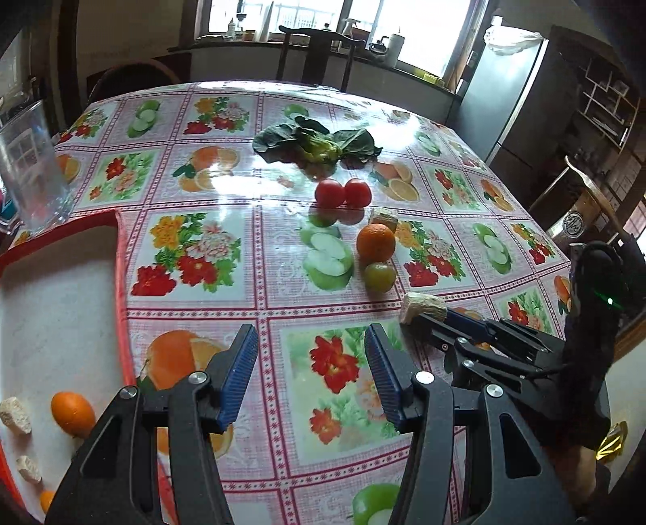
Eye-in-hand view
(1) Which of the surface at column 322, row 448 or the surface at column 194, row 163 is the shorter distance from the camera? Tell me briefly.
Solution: I'd say the surface at column 322, row 448.
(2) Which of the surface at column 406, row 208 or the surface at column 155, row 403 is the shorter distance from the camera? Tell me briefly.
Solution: I'd say the surface at column 155, row 403.
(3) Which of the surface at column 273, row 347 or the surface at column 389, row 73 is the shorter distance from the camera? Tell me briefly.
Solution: I'd say the surface at column 273, row 347.
